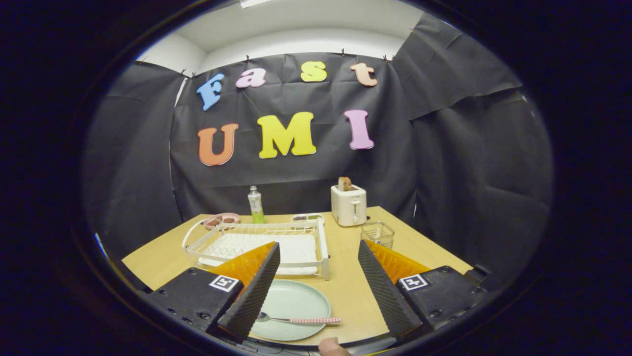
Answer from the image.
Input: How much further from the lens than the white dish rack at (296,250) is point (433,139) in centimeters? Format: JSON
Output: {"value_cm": 29.5}
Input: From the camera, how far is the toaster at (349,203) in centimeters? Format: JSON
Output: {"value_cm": 63.6}
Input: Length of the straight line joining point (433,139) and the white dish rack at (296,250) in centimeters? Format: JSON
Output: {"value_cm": 98.8}
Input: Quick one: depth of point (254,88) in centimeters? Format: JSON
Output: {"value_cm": 85.2}
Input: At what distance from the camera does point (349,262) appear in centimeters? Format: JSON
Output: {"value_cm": 38.7}
